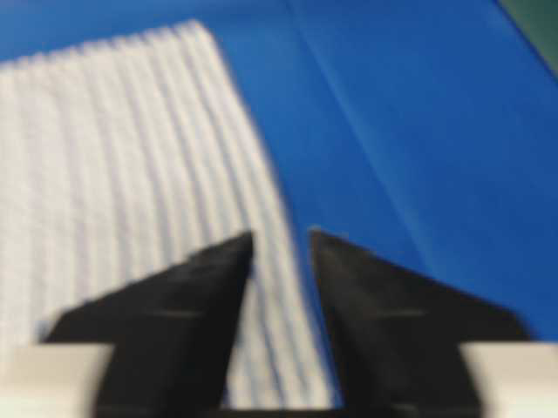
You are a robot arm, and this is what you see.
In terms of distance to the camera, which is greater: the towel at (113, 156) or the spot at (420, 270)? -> the towel at (113, 156)
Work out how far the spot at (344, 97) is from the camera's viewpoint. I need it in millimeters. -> 439 millimeters
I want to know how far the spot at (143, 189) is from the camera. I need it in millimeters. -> 389 millimeters
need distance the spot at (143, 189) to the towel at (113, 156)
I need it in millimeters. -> 40 millimeters
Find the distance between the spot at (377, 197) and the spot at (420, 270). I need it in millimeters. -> 61 millimeters
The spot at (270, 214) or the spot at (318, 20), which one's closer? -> the spot at (270, 214)
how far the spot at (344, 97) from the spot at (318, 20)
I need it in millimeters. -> 98 millimeters
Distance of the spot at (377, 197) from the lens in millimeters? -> 381 millimeters
